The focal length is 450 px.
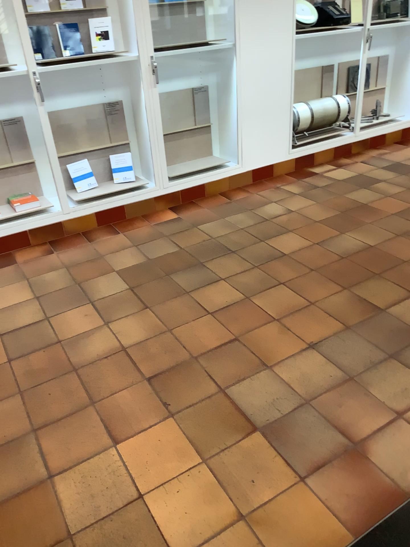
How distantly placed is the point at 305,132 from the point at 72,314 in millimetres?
2985

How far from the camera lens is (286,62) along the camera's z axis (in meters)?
3.87

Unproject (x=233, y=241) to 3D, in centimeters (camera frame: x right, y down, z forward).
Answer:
(20, -18, 316)

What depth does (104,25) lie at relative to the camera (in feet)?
10.6

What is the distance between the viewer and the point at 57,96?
11.2ft

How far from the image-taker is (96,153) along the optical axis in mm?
3639

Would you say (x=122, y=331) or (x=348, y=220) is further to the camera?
(x=348, y=220)

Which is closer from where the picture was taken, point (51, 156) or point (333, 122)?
point (51, 156)

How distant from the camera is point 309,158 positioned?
448cm

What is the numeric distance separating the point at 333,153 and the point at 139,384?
139 inches

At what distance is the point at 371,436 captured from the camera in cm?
169

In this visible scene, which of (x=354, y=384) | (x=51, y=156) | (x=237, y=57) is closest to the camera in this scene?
(x=354, y=384)

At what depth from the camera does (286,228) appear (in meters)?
3.29

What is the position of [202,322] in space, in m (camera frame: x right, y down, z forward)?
(-0.01, 0.29, 2.37)

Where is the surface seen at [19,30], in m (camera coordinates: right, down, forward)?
(-1.22, -1.56, 2.99)

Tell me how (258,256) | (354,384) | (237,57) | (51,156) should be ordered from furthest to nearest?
(237,57) → (51,156) → (258,256) → (354,384)

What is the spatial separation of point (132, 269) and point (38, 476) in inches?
58.6

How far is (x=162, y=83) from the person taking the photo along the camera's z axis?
3.75 metres

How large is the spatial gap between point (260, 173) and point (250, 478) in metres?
3.12

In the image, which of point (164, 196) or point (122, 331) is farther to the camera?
point (164, 196)

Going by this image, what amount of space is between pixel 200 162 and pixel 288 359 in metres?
2.53

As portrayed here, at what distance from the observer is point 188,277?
2777mm

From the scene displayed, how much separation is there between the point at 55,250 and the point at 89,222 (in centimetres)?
42
